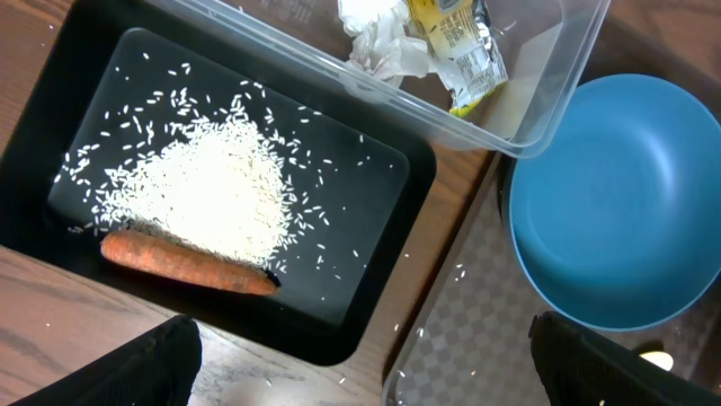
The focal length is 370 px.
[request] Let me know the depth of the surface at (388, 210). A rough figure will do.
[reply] The estimated depth of the surface at (388, 210) from the camera is 31 cm.
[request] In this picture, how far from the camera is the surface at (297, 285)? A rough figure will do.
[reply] From where the picture was taken, the surface at (297, 285) is about 30 cm away.
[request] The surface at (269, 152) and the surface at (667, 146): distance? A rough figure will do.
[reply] The real-world distance between the surface at (269, 152) and the surface at (667, 146) is approximately 35 cm.
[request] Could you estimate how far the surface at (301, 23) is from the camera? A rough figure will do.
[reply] The depth at the surface at (301, 23) is 29 cm.
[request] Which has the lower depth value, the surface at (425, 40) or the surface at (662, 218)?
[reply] Of the surface at (425, 40) and the surface at (662, 218), the one in front from the camera's view is the surface at (425, 40).
